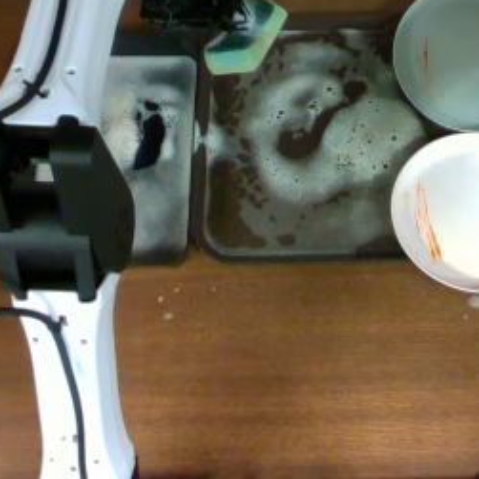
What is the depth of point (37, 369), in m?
0.623
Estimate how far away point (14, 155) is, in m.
0.583
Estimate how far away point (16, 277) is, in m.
0.588
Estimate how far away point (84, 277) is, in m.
0.585
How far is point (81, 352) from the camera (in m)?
0.615
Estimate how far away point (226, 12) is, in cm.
78.9
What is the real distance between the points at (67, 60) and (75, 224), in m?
0.108
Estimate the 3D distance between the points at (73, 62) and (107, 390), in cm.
25.3
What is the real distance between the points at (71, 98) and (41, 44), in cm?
5.0
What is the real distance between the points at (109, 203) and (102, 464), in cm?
22.0
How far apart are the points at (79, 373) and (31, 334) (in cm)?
4.4
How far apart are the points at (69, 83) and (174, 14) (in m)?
0.264
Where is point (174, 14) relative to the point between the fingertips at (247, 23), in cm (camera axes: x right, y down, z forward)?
-5.7, 0.2, -8.7
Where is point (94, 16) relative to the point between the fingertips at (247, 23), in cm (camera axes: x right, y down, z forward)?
-6.7, 3.4, -30.6
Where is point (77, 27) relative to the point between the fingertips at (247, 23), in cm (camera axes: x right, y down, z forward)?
-7.6, 4.3, -31.5
